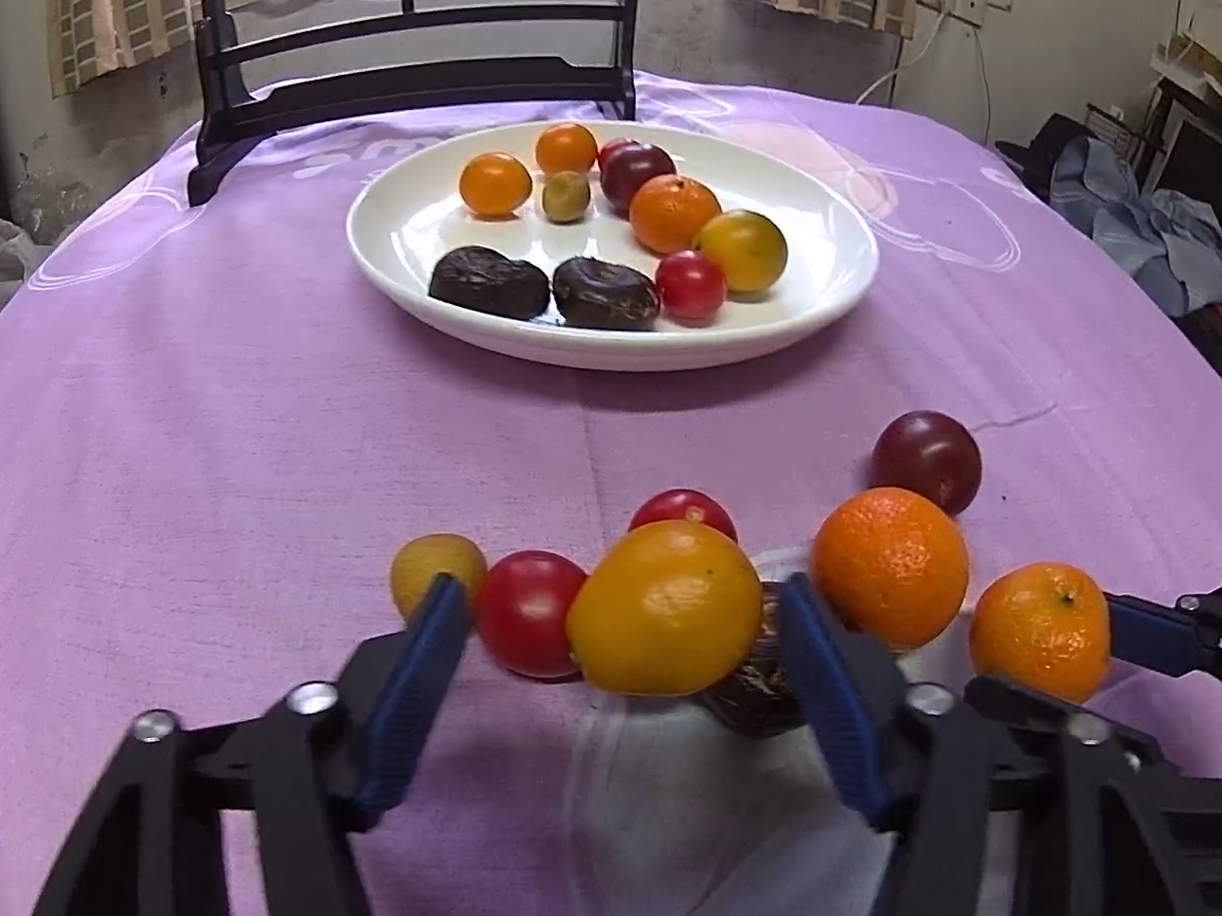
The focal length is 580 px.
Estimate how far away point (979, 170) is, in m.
0.452
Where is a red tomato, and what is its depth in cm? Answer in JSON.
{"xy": [532, 615], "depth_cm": 12.9}
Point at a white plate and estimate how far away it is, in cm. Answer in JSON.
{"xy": [609, 357], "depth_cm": 18.7}
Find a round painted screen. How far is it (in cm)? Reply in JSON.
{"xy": [420, 90], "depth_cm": 38.7}
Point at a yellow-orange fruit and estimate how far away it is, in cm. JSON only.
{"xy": [664, 605], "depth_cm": 10.8}
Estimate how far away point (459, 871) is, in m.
0.103
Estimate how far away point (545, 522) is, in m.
0.173
